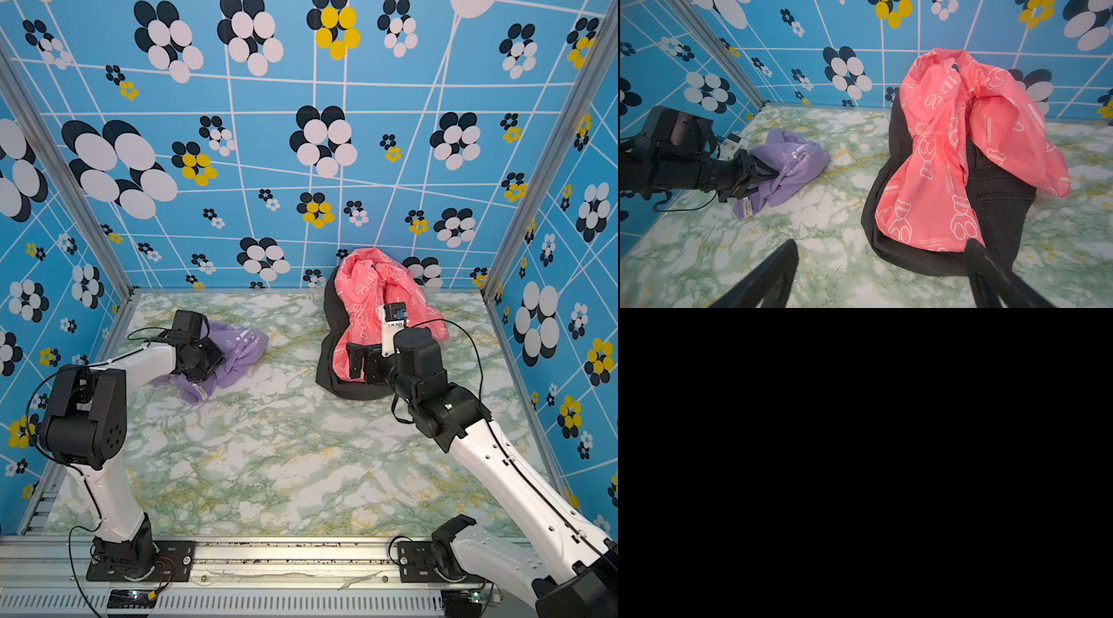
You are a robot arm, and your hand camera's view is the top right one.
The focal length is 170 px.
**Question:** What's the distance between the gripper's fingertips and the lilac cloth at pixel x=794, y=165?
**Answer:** The lilac cloth at pixel x=794, y=165 is 374mm away.

